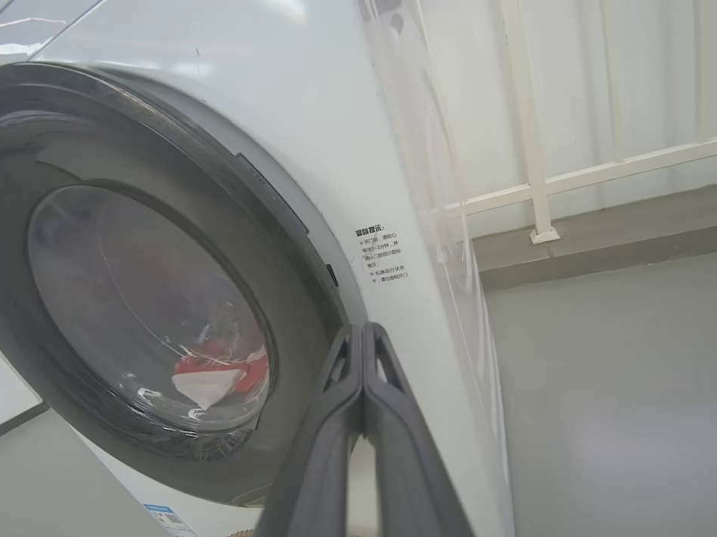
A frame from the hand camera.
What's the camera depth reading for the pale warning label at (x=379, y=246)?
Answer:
Approx. 266 mm
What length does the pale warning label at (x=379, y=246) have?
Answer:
Approx. 44 mm
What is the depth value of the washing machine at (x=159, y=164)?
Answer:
Approx. 238 mm
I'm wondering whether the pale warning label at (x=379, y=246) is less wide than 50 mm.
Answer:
Yes
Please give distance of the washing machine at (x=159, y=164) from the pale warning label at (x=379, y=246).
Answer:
Approx. 155 mm
